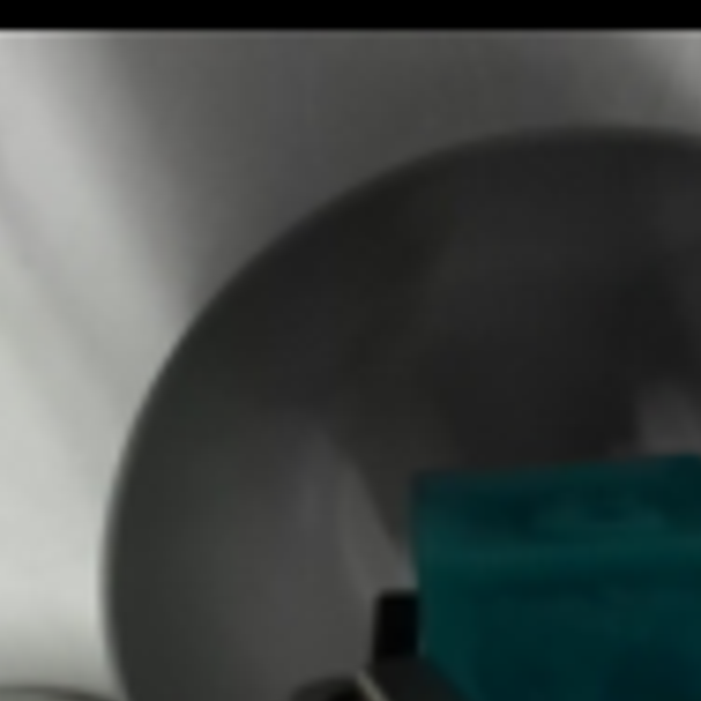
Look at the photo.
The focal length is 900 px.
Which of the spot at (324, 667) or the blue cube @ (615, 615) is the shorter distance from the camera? the blue cube @ (615, 615)
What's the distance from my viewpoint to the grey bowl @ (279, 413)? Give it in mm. 194mm
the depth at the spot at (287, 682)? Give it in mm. 196mm
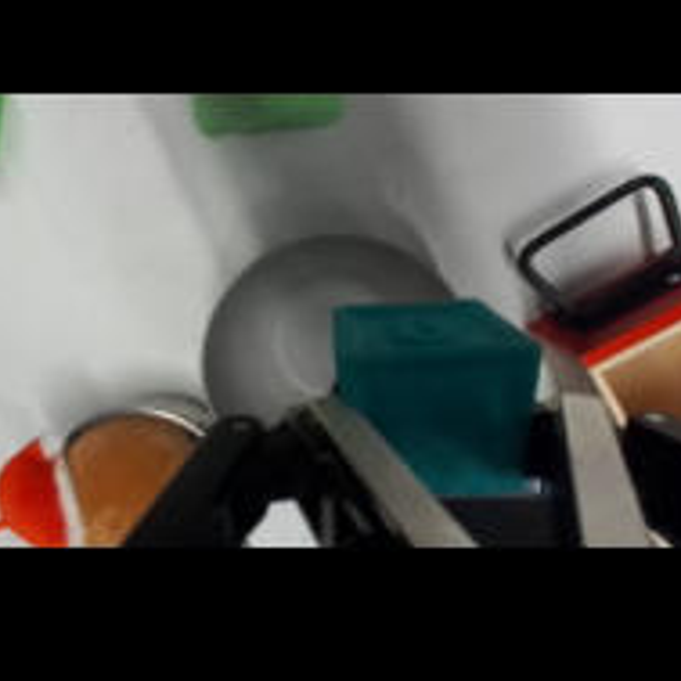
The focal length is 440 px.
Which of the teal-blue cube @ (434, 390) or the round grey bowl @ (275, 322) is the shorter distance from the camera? the teal-blue cube
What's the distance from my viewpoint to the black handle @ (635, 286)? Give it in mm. 269mm
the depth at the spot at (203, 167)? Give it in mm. 289mm
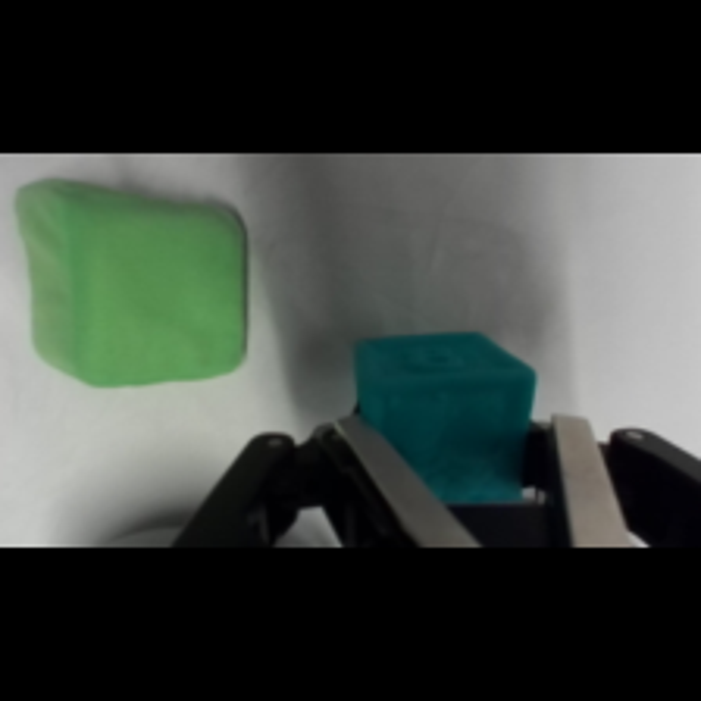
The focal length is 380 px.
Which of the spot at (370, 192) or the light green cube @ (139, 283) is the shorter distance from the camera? the light green cube @ (139, 283)
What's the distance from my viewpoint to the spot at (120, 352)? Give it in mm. 146mm
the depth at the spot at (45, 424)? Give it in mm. 196mm
